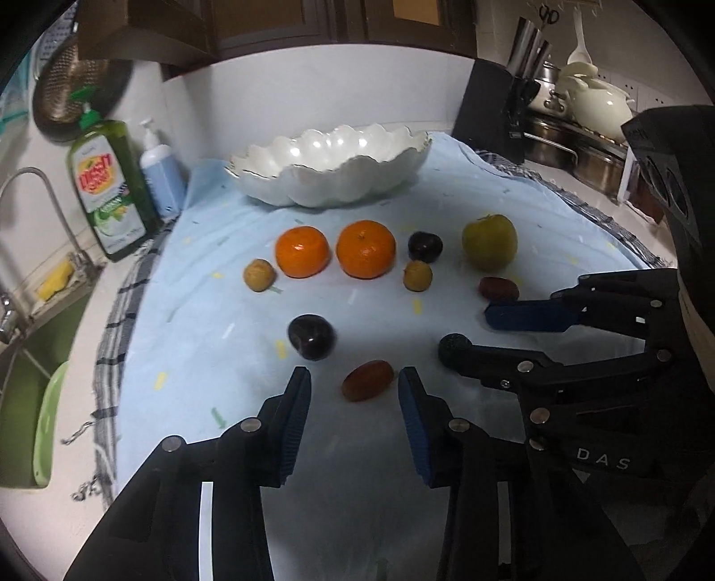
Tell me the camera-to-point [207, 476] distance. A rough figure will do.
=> 6 cm
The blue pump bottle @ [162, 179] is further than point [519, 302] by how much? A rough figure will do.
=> 18 cm
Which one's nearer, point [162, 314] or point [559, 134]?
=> Point [162, 314]
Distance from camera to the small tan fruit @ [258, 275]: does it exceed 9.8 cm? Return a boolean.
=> True
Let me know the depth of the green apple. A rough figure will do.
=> 19 cm
